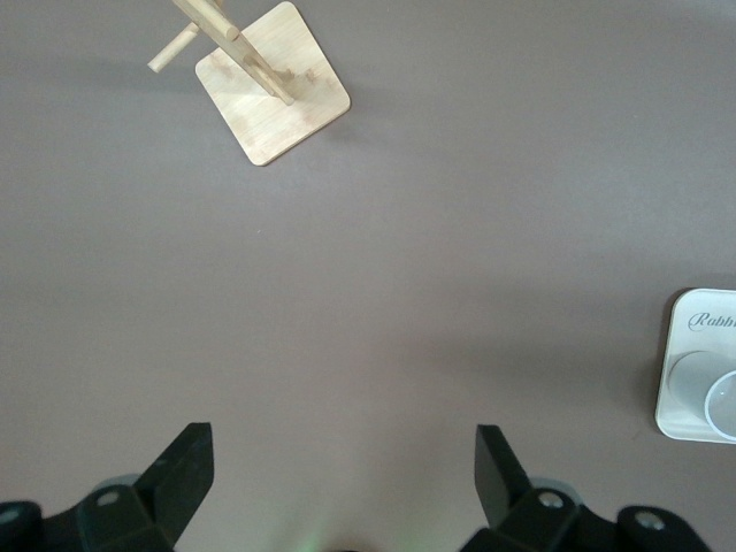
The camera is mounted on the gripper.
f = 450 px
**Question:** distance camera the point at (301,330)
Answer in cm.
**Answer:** 65.4 centimeters

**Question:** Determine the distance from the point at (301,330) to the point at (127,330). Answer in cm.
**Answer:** 26.8 centimeters

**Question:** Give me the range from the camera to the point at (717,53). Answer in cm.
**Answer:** 56.9 centimeters

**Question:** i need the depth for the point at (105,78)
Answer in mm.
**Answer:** 618 millimeters

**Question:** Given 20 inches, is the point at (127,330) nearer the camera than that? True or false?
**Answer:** False

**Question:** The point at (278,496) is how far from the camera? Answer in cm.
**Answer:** 69.5 centimeters

